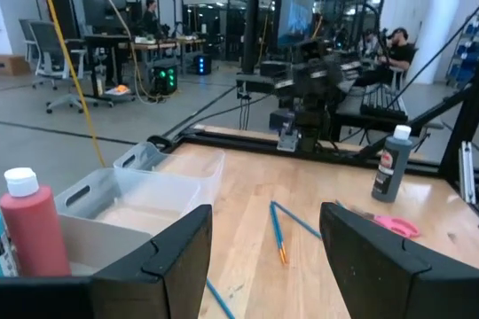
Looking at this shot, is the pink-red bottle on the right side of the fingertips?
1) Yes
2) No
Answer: 2)
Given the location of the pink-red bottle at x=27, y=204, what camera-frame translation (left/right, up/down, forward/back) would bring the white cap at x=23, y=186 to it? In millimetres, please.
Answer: 4 mm to the right, 19 mm down and 1 mm forward.
